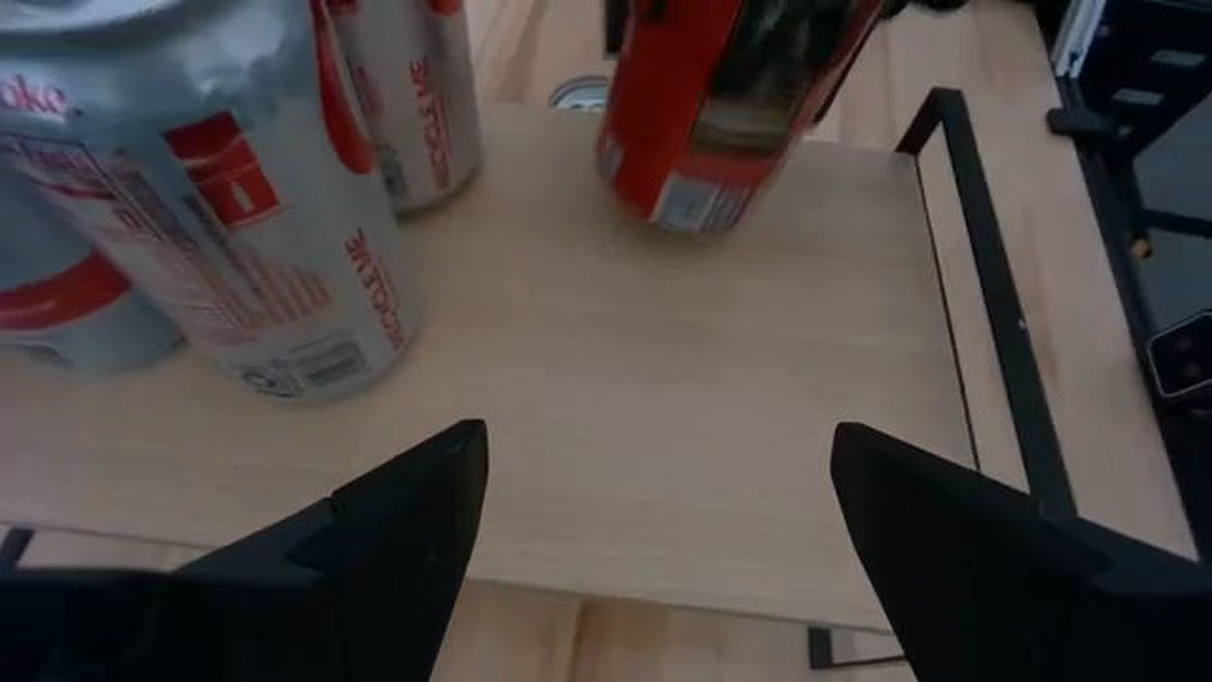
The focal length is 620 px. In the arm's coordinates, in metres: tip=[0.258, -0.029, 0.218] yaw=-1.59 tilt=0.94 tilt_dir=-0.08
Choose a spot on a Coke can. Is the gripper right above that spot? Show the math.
Coke can: pixel (182, 129)
Spot straight below the gripper: (620, 568)
Error right in the picture ~ -0.085 m
Error up in the picture ~ 0.041 m
Picture right, in the arm's axes = (cos(yaw), sin(yaw)) = (cos(-1.59), sin(-1.59)) = (-0.019, -1.000)
Picture up, in the arm's axes = (-sin(yaw), cos(yaw)) = (1.000, -0.019)
Move = error right * picture right + error up * picture up = -0.085 * (-0.019, -1.000) + 0.041 * (1.000, -0.019) = (0.043, 0.084) m
Goal = tip + move = (0.258, -0.029) + (0.043, 0.084) = (0.301, 0.055) m
Distance to move = sqrt(0.043**2 + 0.084**2) = 0.094 m
Lined up (within 0.02 m)? 0.094 >= 0.02, so no
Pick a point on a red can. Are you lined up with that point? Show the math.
Red can: pixel (733, 65)
Spot straight below the gripper: (620, 568)
Error right in the picture ~ 0.022 m
Error up in the picture ~ 0.109 m
Picture right, in the arm's axes = (cos(yaw), sin(yaw)) = (cos(-1.59), sin(-1.59)) = (-0.019, -1.000)
Picture up, in the arm's axes = (-sin(yaw), cos(yaw)) = (1.000, -0.019)
Move = error right * picture right + error up * picture up = 0.022 * (-0.019, -1.000) + 0.109 * (1.000, -0.019) = (0.109, -0.024) m
Goal = tip + move = (0.258, -0.029) + (0.109, -0.024) = (0.367, -0.053) m
Distance to move = sqrt(0.109**2 + (-0.024)**2) = 0.112 m
Lined up (within 0.02 m)? 0.112 >= 0.02, so no
